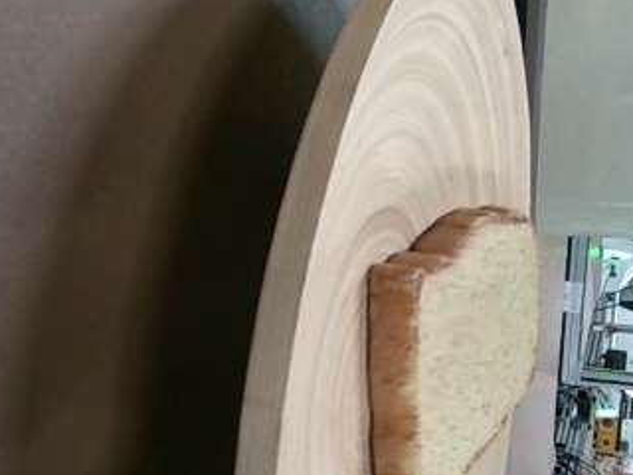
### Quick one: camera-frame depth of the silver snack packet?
I don't see the silver snack packet anywhere in the frame.

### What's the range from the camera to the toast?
11.2 inches

